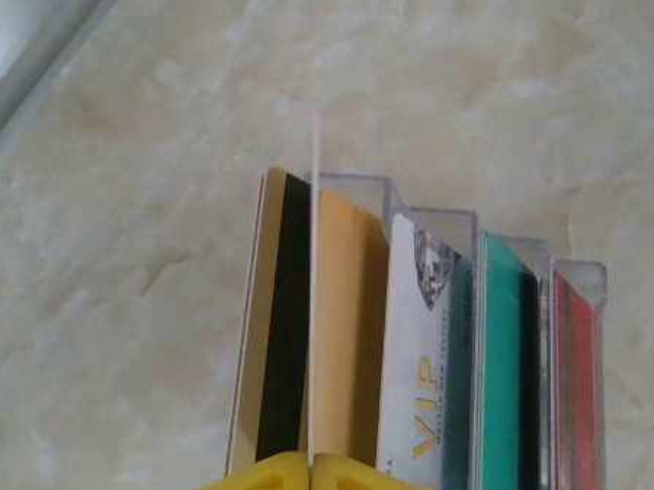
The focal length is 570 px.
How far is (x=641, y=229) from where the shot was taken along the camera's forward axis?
0.775ft

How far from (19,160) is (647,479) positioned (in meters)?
0.31

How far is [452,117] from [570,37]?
66 mm

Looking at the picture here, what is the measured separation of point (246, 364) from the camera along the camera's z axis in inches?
4.96

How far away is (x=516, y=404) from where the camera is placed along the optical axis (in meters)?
0.17

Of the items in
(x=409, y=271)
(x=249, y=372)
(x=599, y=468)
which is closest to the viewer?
(x=249, y=372)

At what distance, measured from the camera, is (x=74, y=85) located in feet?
0.97

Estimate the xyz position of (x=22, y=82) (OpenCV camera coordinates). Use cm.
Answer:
(-16.5, -8.8, 30.7)

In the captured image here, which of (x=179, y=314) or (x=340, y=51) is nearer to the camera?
(x=179, y=314)

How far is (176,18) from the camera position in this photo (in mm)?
301

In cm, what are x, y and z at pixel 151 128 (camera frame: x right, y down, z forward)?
(-8.6, -5.7, 28.2)

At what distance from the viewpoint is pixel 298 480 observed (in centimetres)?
7.8

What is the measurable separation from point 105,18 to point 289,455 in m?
0.29

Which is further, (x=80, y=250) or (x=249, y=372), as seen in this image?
(x=80, y=250)

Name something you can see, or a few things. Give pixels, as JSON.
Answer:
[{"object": "thin pale card", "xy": [316, 287]}]

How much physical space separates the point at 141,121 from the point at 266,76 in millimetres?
66

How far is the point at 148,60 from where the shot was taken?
0.29 meters

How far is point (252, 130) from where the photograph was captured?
274 millimetres
